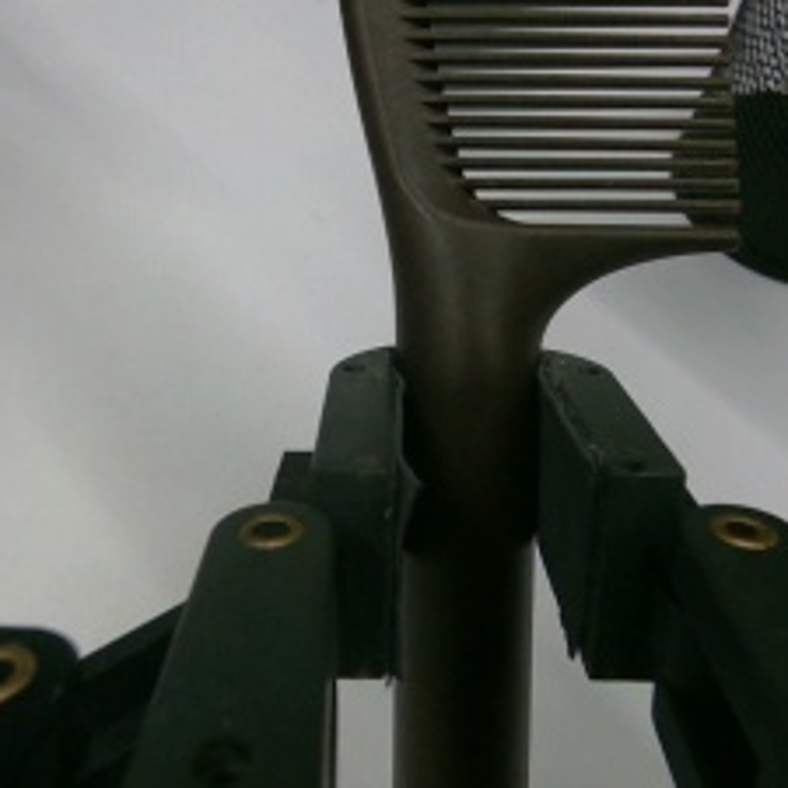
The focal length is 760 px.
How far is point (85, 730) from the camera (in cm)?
5.7
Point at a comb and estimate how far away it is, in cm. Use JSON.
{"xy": [544, 96], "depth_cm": 8.1}
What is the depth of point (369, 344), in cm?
21.7
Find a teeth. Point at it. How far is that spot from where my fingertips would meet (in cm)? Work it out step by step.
Where the fingertips would meet: pixel (461, 411), depth ≈ 11.2 cm
Teeth: pixel (569, 40), depth ≈ 8.0 cm
Ahead = object depth - fingertip depth = 8.0 - 11.2 = -3.2 cm
Right of the fingertips ≈ 0.9 cm
Down from the fingertips ≈ -4.1 cm
Total distance = sqrt(ahead^2 + right^2 + down^2) = sqrt((-3.2)^2 + 0.9^2 + (-4.1)^2) = 5.3 cm
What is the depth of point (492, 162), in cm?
8.1
